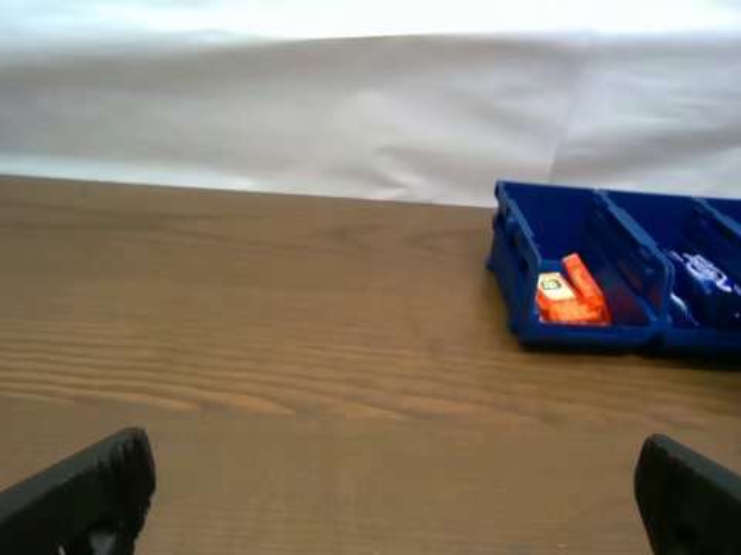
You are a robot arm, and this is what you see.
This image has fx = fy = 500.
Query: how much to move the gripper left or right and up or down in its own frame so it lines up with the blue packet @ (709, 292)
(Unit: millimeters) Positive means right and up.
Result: (243, -115)
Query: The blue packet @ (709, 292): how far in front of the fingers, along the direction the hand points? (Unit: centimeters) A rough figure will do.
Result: 30
